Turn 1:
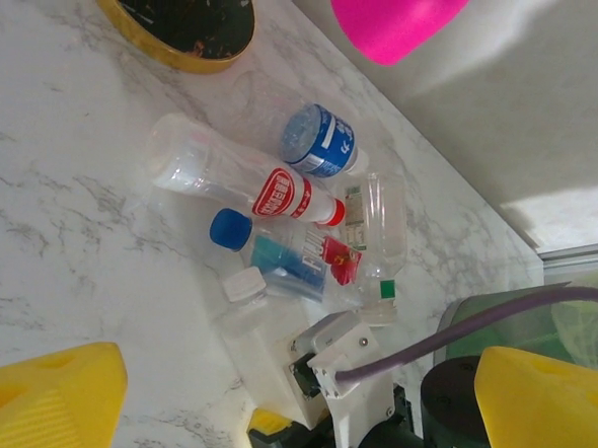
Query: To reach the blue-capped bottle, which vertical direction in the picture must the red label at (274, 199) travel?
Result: Up
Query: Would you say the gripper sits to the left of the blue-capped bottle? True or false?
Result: False
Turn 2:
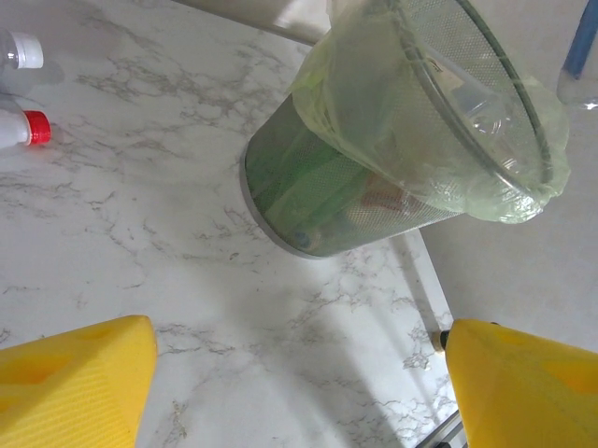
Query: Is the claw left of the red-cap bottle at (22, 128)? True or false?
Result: False
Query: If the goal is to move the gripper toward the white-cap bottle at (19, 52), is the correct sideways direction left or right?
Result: Left
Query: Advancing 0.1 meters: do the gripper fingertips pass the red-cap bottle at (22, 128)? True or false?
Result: False
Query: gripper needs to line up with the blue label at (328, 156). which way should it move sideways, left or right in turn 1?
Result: Right
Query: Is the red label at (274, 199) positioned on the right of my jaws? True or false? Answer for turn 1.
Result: False
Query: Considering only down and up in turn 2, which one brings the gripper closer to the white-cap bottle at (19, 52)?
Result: Up
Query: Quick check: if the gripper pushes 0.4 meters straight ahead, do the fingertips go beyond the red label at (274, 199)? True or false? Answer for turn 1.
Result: True
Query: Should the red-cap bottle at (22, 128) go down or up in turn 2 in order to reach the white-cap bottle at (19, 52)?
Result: Up
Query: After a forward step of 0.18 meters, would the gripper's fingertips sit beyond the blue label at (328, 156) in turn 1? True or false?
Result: False
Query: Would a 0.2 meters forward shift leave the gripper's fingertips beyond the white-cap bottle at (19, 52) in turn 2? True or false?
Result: False
